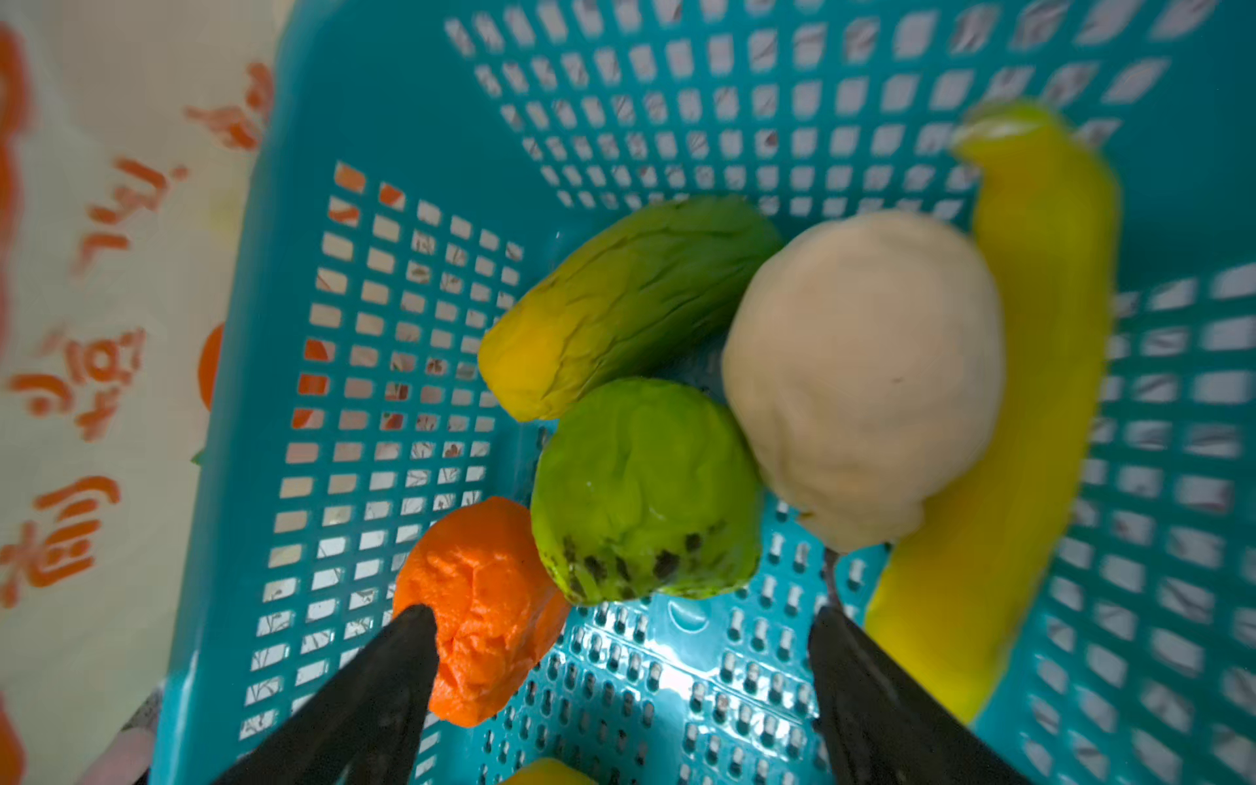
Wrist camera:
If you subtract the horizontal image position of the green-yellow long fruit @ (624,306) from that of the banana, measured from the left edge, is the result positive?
yes

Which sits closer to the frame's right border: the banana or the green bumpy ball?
the banana

